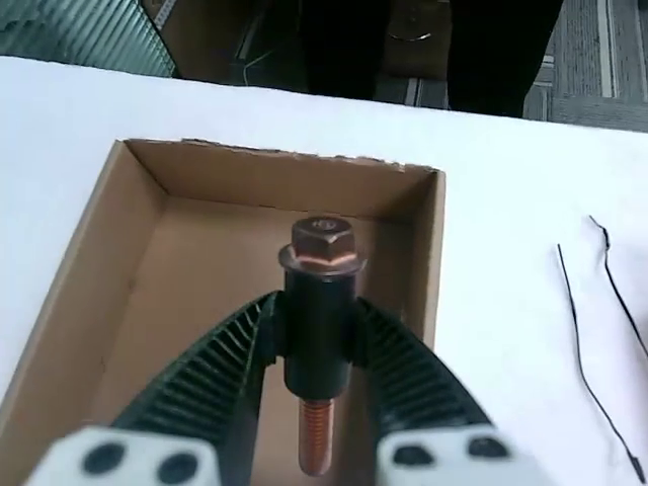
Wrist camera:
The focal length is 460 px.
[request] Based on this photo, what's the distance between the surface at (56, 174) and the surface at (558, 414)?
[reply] Somewhere around 29.1 cm.
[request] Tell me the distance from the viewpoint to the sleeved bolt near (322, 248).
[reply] Roughly 12.0 cm.
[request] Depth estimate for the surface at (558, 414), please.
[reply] Roughly 19.4 cm from the viewpoint.
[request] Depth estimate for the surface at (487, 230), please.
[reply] Roughly 23.2 cm from the viewpoint.
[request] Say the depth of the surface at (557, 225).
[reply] Its depth is about 23.0 cm.
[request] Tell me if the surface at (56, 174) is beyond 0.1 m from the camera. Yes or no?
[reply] yes
